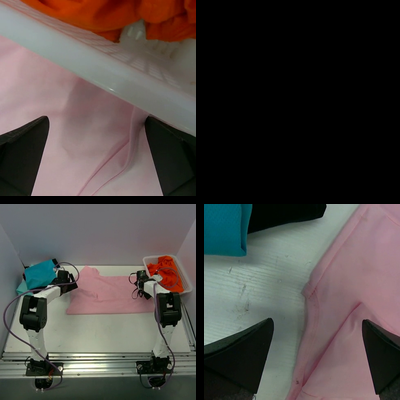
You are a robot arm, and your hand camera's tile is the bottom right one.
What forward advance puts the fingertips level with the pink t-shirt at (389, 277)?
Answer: 8.1 cm
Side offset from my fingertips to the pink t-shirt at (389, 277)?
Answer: 9.2 cm to the right
